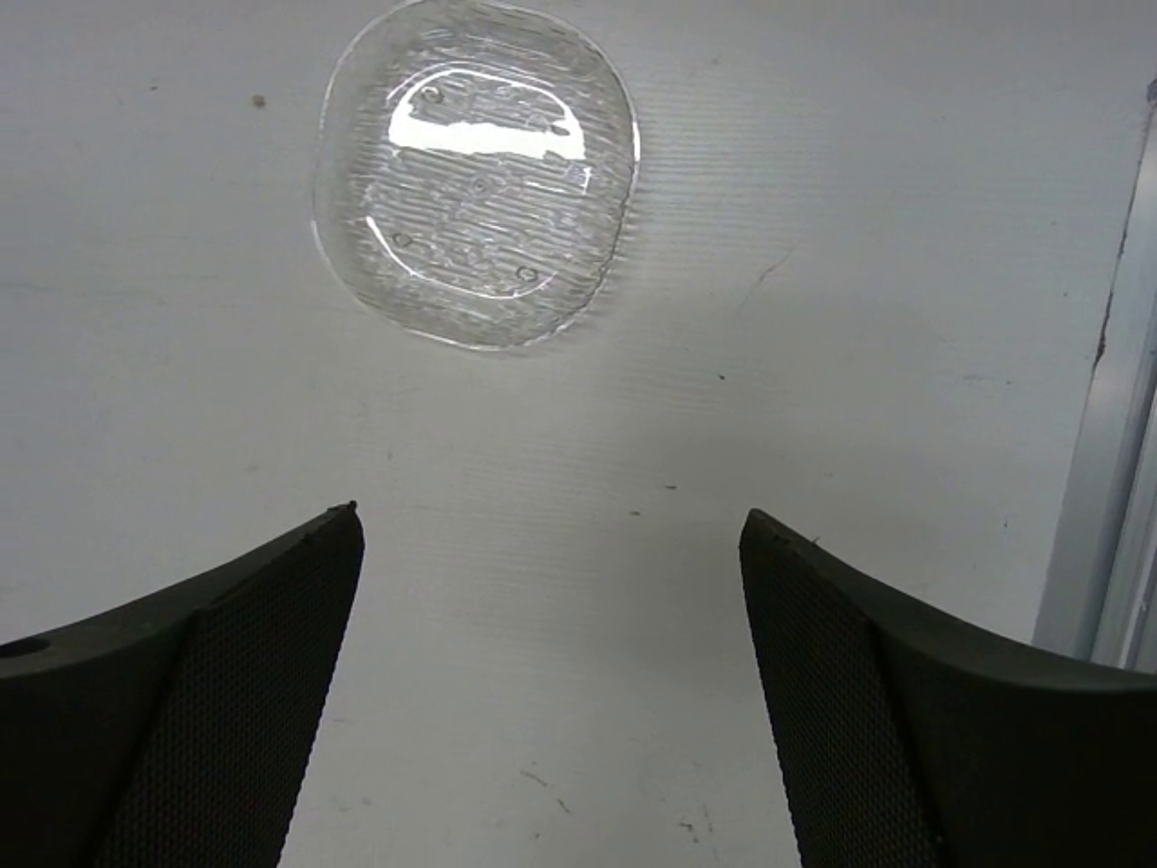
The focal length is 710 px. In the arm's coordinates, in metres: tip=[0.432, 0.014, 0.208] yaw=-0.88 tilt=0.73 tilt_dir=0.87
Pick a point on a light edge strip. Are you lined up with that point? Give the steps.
Light edge strip: at (1103, 471)
Where the gripper would land if lowered vertically: (633, 413)
Gap right in the picture ≈ 0.211 m
Gap up in the picture ≈ -0.021 m
Picture right, in the arm's axes = (cos(yaw), sin(yaw)) = (cos(-0.88), sin(-0.88)) = (0.637, -0.771)
Picture up, in the arm's axes = (-sin(yaw), cos(yaw)) = (0.771, 0.637)
Move = gap right × picture right + gap up × picture up = 0.211 × (0.637, -0.771) + (-0.021) × (0.771, 0.637) = (0.118, -0.176) m
Target = tip + move = (0.432, 0.014) + (0.118, -0.176) = (0.550, -0.162) m
Distance to move = √(0.118² + (-0.176)²) = 0.212 m
Lined up (within 0.02 m)? 0.212 ≥ 0.02, so no
